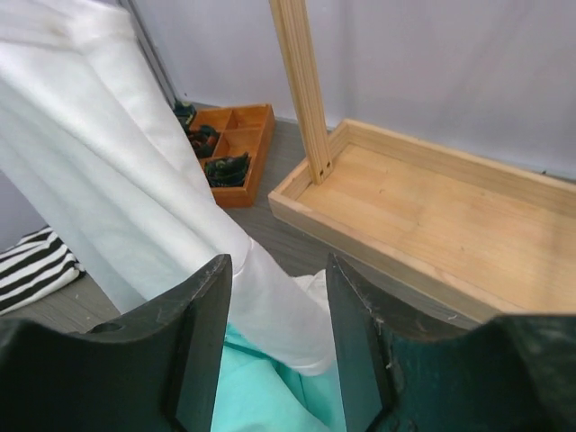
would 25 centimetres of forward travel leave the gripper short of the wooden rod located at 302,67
yes
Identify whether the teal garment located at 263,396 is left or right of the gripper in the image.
left
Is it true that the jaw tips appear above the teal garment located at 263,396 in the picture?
yes
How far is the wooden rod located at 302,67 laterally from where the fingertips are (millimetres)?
28 millimetres right
